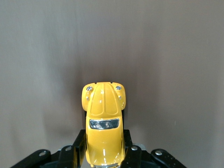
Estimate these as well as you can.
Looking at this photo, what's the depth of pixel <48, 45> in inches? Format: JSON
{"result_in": 5.5}
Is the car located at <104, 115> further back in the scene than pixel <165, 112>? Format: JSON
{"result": false}
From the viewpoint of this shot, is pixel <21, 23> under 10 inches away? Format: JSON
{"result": true}
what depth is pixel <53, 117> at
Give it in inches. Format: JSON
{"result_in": 6.0}
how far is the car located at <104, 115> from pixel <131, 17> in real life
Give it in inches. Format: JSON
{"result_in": 4.4}
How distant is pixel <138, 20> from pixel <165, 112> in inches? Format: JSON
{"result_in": 4.8}
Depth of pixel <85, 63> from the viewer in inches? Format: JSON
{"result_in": 5.9}
